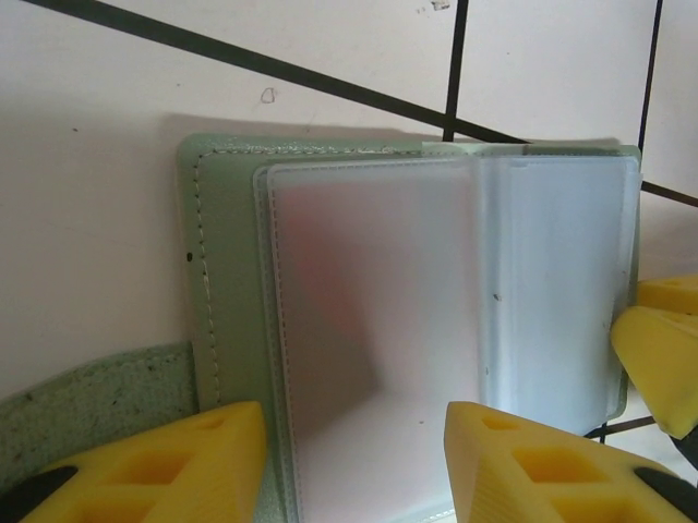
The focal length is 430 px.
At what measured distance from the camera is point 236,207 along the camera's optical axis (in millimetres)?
88

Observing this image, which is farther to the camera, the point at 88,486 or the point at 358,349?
the point at 358,349

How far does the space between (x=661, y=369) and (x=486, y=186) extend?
8.1 centimetres

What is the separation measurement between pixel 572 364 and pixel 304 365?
0.100m

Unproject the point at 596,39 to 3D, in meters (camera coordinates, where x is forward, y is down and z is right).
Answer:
(0.147, -0.077, 0.086)

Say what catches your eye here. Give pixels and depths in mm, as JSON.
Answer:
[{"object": "thin credit cards", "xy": [326, 293], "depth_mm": 97}]

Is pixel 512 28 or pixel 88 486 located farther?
pixel 512 28

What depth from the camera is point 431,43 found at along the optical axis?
112 millimetres

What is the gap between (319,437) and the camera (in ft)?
0.321

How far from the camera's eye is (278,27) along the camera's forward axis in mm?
92

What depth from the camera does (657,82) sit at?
0.554 ft

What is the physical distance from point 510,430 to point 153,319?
0.230 ft

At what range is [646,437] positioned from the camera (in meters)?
0.191

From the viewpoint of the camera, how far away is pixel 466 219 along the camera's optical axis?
116mm

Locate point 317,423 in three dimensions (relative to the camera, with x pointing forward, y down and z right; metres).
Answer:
(0.098, 0.036, -0.007)

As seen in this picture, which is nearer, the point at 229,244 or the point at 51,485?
the point at 51,485

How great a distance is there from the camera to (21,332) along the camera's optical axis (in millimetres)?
74

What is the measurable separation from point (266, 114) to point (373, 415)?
74mm
